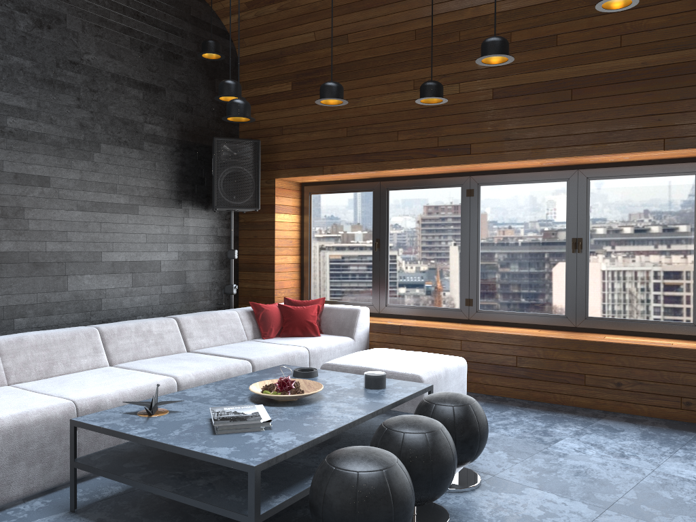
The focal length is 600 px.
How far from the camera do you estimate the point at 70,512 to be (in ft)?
9.17

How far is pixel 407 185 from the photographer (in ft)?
19.6

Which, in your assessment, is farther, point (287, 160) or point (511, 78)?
point (287, 160)

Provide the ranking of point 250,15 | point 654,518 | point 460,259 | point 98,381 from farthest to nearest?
point 250,15
point 460,259
point 98,381
point 654,518

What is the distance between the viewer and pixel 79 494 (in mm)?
2994

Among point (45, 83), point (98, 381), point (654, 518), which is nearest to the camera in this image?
point (654, 518)

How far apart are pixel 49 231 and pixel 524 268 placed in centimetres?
398

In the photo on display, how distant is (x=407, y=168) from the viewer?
5.48 metres

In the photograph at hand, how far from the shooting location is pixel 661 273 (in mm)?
4819

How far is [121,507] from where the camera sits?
9.34 feet

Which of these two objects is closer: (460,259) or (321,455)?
(321,455)

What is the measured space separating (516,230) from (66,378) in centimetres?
382

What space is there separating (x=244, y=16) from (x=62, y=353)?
3933 millimetres

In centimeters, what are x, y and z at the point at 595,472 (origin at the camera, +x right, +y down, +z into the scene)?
(137, 118, 333)

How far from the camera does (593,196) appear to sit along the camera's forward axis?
5086mm

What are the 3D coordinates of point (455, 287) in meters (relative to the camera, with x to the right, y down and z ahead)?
(1.03, 0.26, 5.74)

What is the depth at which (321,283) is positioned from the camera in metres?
6.57

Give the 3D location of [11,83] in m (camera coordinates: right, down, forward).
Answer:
(-2.49, -1.30, 4.45)

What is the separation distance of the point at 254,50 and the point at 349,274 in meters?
2.58

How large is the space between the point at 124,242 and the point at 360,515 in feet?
12.9

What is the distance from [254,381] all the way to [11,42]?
314cm

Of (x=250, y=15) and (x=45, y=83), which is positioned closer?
(x=45, y=83)

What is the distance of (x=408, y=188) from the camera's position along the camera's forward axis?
5.99 meters
